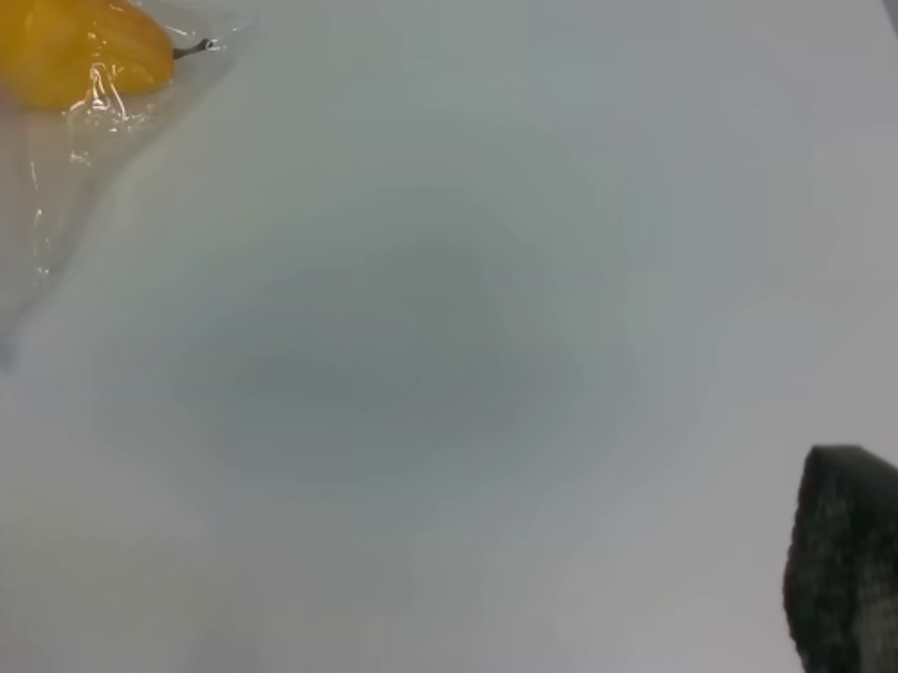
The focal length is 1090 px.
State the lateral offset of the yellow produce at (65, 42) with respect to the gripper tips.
Left by 119 mm.
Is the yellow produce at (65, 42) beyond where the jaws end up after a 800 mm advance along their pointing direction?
No.
